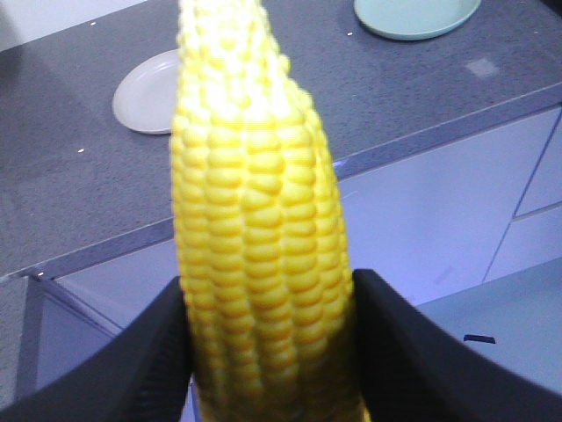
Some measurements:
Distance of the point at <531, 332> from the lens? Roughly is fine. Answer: About 1.09 meters
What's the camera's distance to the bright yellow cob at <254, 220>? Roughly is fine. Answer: About 0.09 meters
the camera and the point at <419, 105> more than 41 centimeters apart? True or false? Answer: True
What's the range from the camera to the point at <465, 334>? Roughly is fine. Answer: About 1.13 meters
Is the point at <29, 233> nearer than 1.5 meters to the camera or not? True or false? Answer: True
